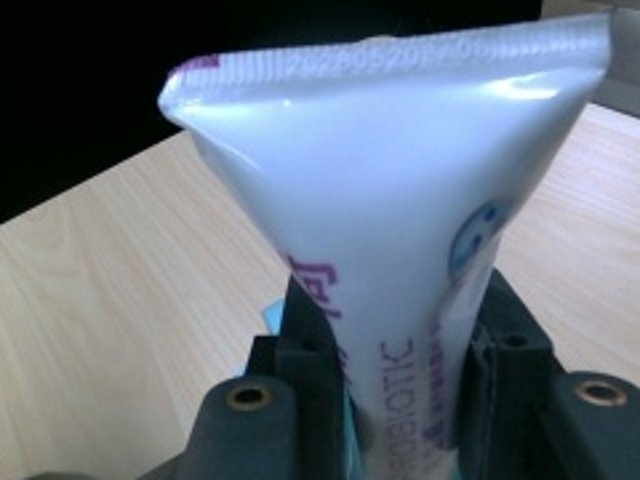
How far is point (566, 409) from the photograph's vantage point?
0.066 meters

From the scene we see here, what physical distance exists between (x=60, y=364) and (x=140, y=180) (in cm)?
17.7

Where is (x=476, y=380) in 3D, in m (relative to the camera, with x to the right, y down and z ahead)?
(0.022, 0.020, 0.079)

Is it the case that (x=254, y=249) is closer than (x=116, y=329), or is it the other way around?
(x=116, y=329)

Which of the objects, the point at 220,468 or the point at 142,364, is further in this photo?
the point at 142,364

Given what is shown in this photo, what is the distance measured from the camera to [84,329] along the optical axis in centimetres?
34.5

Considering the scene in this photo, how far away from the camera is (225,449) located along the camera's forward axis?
0.062 meters

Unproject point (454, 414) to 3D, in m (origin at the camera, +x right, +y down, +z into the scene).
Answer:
(0.020, 0.026, 0.085)

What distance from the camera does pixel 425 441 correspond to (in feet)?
0.277

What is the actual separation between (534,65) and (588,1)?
1.657 m

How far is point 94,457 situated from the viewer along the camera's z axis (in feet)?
0.902

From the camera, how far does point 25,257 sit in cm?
41.7

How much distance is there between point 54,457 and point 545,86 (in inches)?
11.66

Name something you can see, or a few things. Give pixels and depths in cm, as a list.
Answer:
- tube (401, 217): 6.0 cm

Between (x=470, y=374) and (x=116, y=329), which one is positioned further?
(x=116, y=329)

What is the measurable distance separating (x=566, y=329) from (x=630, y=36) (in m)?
1.847

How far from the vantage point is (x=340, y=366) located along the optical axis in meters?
0.079

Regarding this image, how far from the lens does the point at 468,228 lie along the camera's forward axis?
0.204 ft
